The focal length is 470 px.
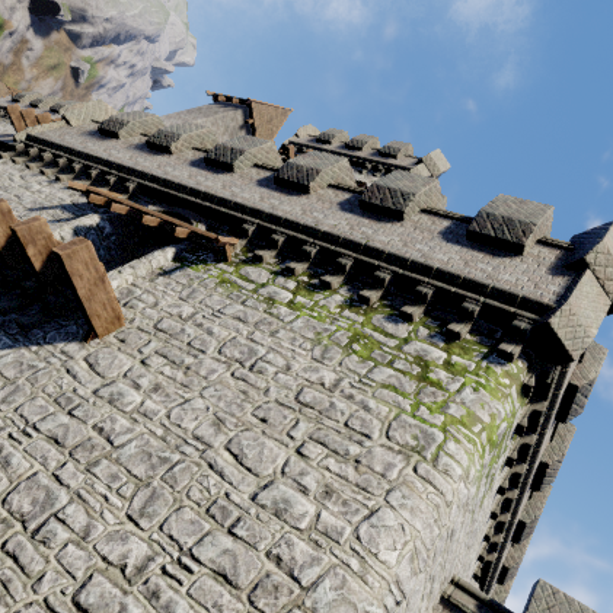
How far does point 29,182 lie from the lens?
1641 centimetres

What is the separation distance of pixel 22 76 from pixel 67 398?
93.5 metres

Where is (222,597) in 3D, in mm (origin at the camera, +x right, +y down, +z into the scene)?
(-888, 3190, 5138)

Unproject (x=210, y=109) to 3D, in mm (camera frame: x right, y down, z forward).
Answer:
(-6088, -13017, 32687)

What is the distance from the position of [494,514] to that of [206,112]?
30.0m

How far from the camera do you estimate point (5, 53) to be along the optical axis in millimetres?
77936

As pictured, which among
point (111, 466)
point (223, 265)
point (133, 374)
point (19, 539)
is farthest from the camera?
point (223, 265)

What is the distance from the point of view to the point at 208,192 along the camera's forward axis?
43.9 ft

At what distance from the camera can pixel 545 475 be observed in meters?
12.0

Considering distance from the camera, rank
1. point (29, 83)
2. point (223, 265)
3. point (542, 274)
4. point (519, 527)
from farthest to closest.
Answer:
1. point (29, 83)
2. point (519, 527)
3. point (223, 265)
4. point (542, 274)

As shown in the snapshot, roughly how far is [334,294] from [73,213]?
8.59 metres

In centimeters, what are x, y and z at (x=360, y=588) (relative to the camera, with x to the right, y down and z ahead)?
(63, 318, 508)

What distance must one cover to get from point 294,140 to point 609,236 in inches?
1038

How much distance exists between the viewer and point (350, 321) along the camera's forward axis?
900cm

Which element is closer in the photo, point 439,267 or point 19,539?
point 19,539

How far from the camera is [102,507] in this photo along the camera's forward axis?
6.25 meters

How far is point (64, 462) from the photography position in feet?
22.7

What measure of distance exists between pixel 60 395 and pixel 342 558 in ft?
17.5

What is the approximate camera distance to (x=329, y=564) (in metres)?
5.26

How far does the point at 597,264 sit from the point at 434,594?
688 centimetres

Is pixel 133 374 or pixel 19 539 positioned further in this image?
pixel 133 374

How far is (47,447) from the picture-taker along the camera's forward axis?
717 cm
